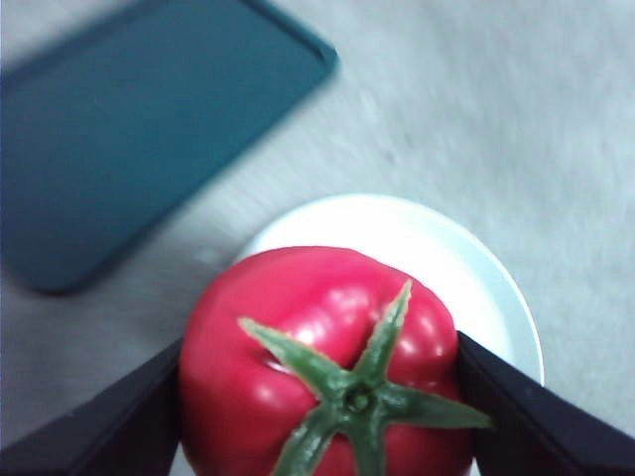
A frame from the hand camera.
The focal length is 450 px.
> Is the gap between the camera and the spot at pixel <101, 34> smaller than 20 cm? Return a boolean.
False
> Tell me the distance between the spot at pixel <567, 313> and the spot at pixel <590, 170>. Use cm.
13.0 cm.
> What distance separates the spot at pixel <306, 186> from the camera in cm?
30.9 cm.
> Give me the depth of the spot at pixel <440, 49>. Use cm.
39.3 cm.
